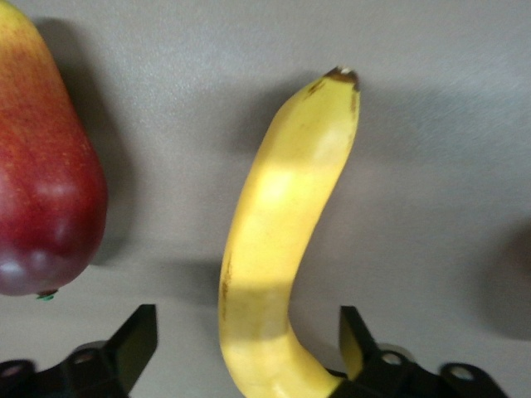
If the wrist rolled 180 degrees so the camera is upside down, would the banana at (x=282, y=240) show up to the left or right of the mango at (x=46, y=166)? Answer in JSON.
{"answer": "left"}
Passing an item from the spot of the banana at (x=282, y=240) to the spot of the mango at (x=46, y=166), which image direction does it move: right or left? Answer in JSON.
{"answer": "left"}
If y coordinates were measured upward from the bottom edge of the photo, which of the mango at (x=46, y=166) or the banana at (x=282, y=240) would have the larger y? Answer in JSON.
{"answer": "the mango"}
